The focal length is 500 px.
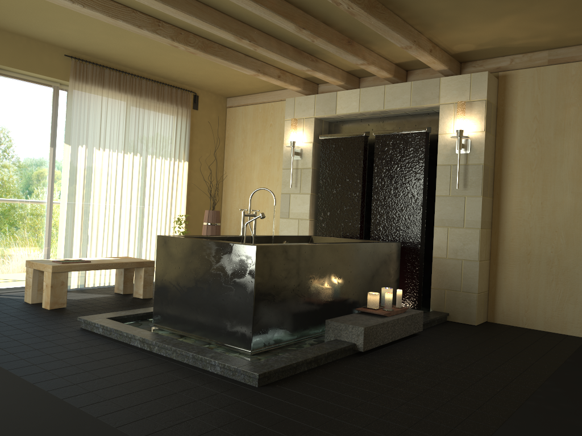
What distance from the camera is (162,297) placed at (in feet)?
12.9

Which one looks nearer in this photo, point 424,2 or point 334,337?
point 334,337

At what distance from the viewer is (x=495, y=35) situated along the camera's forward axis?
4.50 meters

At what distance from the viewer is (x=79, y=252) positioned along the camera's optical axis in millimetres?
5697

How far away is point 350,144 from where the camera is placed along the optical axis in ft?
18.8

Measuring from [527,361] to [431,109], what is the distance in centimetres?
274

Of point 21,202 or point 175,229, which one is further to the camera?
point 175,229

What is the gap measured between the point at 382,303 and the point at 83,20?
146 inches

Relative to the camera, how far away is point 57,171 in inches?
225

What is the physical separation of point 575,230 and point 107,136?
5.04 metres

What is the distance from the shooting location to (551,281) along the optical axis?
4.68 meters

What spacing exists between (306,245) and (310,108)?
9.09 ft

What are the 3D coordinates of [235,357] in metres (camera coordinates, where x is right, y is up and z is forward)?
(-0.34, -0.89, 3.05)

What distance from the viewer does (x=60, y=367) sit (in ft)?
9.68

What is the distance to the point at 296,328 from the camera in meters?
3.71

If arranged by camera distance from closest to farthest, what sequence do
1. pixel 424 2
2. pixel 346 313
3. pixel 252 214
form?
1. pixel 424 2
2. pixel 346 313
3. pixel 252 214

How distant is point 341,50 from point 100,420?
12.0 feet

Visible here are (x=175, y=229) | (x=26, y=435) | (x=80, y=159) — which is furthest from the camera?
(x=175, y=229)

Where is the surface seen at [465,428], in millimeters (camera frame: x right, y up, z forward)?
(818, -1024, 2359)

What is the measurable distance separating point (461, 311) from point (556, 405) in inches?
84.0

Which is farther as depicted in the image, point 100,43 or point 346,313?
point 100,43

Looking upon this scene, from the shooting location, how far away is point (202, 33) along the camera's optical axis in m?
4.83

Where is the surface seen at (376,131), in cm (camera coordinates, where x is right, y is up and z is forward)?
(94, 87, 553)
